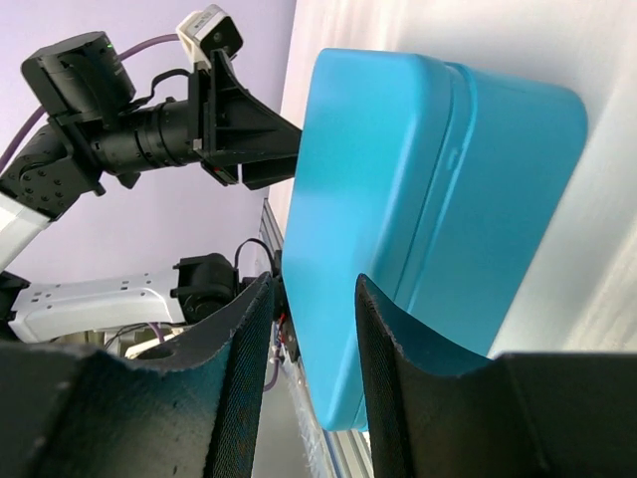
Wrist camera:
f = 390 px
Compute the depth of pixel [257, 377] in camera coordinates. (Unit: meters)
about 0.112 meters
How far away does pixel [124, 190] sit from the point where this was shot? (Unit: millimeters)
about 746 millimeters
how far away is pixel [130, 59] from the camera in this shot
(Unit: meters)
about 0.658 meters
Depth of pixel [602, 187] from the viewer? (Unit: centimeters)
about 13.6 centimeters
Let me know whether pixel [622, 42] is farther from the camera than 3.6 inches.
yes
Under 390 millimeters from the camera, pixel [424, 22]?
yes
